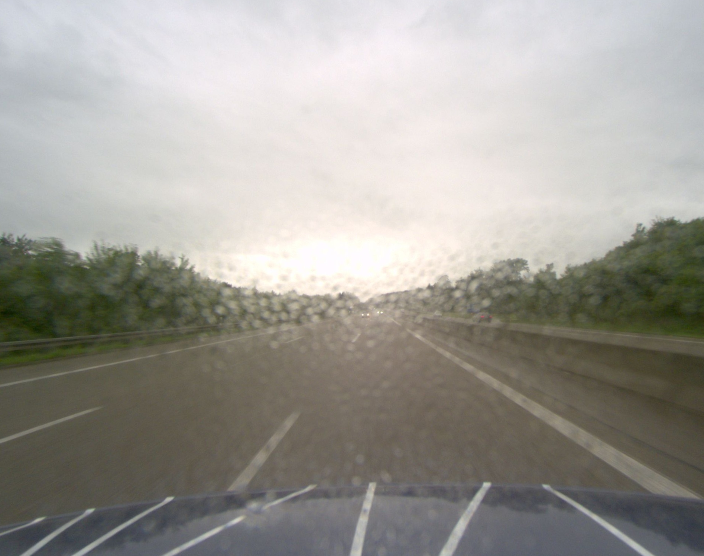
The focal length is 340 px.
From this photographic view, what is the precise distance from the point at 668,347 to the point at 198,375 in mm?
20033

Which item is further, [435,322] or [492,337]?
[435,322]

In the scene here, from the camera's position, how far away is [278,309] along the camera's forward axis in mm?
56197

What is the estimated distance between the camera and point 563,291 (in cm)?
5435

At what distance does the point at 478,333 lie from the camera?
14.8 metres

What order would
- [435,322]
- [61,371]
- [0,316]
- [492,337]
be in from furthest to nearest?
[435,322], [0,316], [492,337], [61,371]

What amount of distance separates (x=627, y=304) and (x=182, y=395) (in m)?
47.2

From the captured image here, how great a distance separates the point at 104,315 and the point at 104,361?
8569mm

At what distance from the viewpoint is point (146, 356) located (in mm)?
14141

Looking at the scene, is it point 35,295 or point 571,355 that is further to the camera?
point 35,295

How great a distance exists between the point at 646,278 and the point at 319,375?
4240 cm

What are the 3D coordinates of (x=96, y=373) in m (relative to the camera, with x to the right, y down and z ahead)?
(-7.70, 2.93, 10.55)

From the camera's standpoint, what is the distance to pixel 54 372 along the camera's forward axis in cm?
1084

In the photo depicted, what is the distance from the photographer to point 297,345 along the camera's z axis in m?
16.9

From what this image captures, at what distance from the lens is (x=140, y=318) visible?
23384mm

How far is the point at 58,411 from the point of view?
6.32m

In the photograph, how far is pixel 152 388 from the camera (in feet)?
26.0

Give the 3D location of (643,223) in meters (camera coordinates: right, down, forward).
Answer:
(48.79, -9.06, 54.56)

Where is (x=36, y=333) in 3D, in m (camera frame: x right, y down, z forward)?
(-15.23, 2.81, 17.33)

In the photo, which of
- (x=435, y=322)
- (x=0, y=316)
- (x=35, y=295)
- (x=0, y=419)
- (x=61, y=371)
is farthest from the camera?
(x=435, y=322)

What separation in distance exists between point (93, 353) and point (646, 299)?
4692 centimetres

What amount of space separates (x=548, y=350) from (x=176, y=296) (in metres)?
26.1

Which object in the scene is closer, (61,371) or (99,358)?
(61,371)
